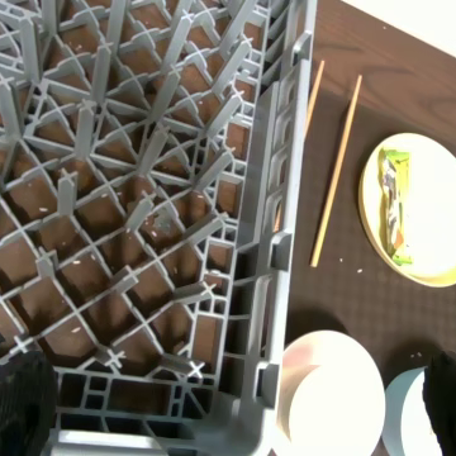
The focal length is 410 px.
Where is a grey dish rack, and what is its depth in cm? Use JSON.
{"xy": [63, 134], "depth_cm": 35.0}
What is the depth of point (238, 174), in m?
0.409
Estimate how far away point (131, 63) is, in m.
0.387
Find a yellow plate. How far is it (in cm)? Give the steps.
Location: (443, 227)
Endpoints: (391, 137), (450, 284)
Size in pixels = sqrt((450 - 391)**2 + (284 - 137)**2) = 158 px
Real size ~ 18.3 cm
Distance from the camera = focal length * real size / size in pixels = 410 * 18.3 / 158 = 47.5 cm
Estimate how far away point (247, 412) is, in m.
0.295
